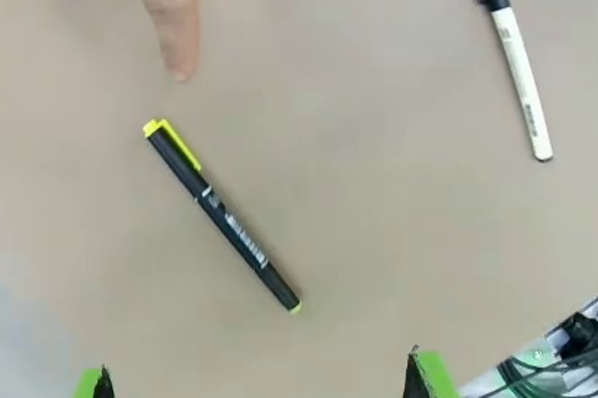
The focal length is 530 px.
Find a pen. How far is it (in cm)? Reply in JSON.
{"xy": [162, 137], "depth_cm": 27.6}
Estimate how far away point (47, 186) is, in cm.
29.8
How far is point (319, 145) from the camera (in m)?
0.28
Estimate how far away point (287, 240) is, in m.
0.30
